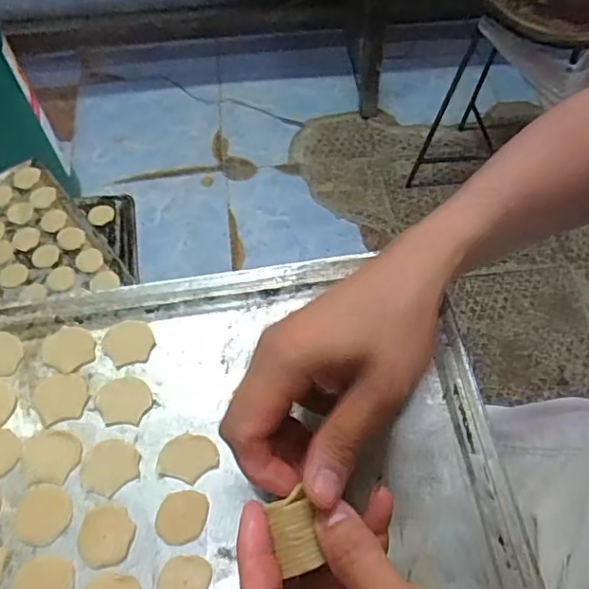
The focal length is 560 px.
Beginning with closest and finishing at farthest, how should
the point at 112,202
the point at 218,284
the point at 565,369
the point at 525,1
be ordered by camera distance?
1. the point at 218,284
2. the point at 112,202
3. the point at 525,1
4. the point at 565,369

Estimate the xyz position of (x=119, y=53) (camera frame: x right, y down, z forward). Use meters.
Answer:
(-0.513, -0.713, 1.737)

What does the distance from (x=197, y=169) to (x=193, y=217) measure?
14.8 cm

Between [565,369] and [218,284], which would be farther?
[565,369]

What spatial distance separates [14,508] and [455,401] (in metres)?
0.27

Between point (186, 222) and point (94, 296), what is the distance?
1.07m

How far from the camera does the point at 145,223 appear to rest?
1.45 meters

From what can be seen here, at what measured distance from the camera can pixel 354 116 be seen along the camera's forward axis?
162.7 centimetres

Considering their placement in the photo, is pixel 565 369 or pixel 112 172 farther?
pixel 112 172

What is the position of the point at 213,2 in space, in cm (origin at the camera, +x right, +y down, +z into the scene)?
(-24.2, -88.6, 176.1)

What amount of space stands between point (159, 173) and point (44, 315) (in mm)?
1206

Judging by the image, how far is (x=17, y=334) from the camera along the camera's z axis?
391 mm

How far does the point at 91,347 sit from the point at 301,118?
135.5 centimetres

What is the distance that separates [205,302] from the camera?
399 millimetres

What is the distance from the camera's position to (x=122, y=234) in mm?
691

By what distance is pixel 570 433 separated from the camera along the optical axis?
0.49m

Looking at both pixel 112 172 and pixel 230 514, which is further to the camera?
pixel 112 172

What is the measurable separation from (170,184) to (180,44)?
510 mm

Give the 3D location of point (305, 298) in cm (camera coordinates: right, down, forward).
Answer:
(0.8, 0.3, 40.1)

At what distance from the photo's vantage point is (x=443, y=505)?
0.33 m

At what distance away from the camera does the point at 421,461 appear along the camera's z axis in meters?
0.34

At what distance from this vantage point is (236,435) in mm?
269

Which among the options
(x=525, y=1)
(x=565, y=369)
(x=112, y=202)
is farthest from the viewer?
(x=565, y=369)
